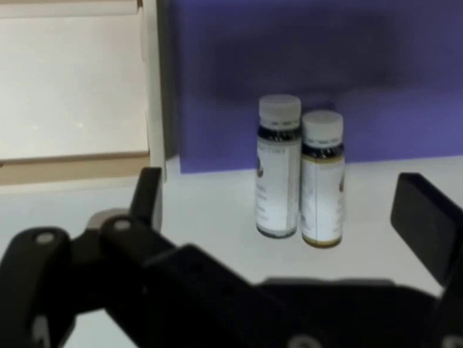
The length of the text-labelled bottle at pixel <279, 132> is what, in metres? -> 0.085 metres.
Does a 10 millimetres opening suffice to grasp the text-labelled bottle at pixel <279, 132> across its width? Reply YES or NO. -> NO.
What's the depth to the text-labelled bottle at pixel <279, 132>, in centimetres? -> 23.5 centimetres.
